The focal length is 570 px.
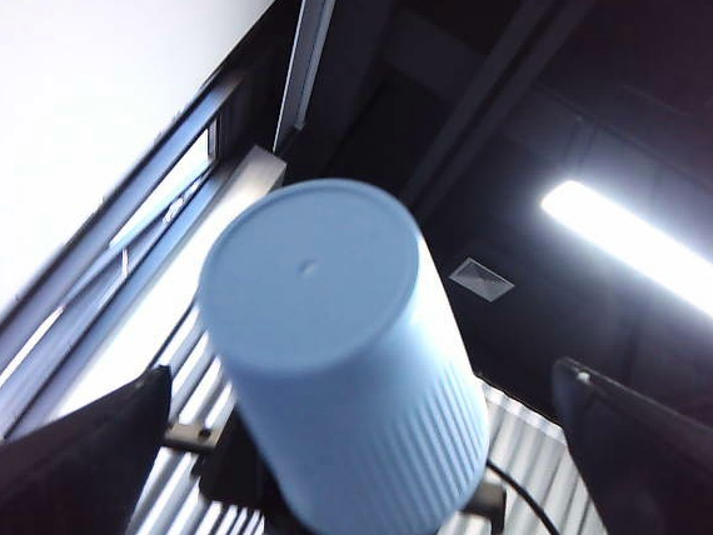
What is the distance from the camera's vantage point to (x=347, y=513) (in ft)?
0.513

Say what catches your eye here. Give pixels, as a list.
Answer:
- strip light [654, 265]

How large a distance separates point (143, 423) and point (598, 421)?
0.296 ft

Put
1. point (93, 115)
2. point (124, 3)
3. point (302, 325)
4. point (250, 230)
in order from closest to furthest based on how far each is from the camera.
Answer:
1. point (302, 325)
2. point (250, 230)
3. point (124, 3)
4. point (93, 115)

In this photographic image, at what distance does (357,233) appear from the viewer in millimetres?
149

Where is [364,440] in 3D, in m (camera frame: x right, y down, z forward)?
(0.002, 0.043, 0.142)

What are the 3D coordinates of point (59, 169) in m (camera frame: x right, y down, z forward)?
(-0.705, -0.234, 1.364)

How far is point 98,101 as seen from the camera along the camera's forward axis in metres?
1.362

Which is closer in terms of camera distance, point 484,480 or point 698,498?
point 698,498

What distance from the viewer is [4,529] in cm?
7.9

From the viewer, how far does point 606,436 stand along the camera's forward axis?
0.357ft

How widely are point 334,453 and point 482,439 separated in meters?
0.054

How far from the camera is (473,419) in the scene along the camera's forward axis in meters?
0.167

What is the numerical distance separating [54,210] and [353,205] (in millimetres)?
1487

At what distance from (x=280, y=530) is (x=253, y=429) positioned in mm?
104

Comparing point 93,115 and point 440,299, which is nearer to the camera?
point 440,299

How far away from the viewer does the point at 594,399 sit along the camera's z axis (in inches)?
4.40

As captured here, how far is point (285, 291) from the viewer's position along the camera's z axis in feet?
0.464
